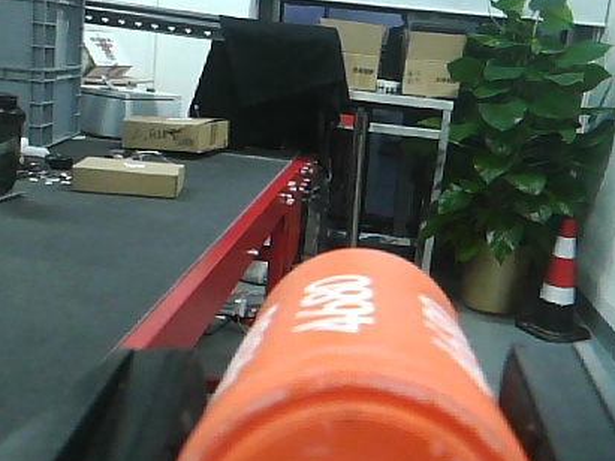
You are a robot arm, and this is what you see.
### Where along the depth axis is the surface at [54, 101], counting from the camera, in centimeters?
203.2

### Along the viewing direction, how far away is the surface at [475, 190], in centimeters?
423.9

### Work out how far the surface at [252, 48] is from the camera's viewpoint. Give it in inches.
126.4

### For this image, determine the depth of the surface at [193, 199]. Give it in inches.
62.1

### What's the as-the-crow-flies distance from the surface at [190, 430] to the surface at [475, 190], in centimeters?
426.2

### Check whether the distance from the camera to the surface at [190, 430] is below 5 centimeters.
No

